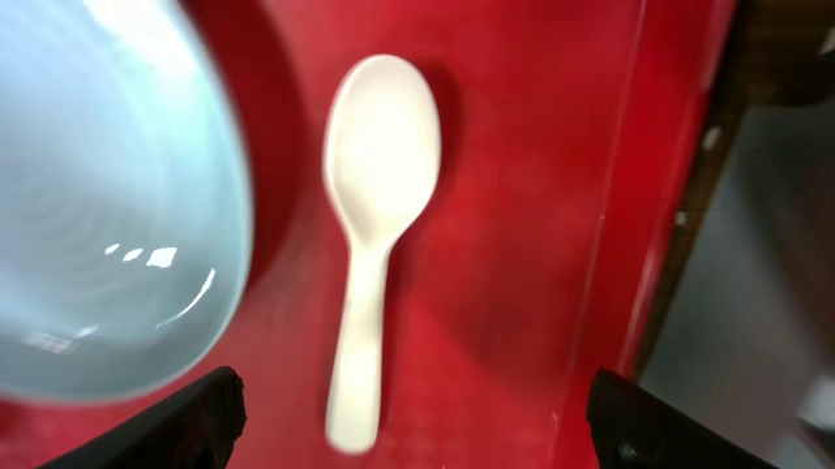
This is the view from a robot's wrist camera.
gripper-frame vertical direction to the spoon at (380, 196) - up
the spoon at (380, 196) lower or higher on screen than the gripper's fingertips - higher
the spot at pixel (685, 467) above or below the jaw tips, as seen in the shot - below
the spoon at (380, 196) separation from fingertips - 0.053 metres
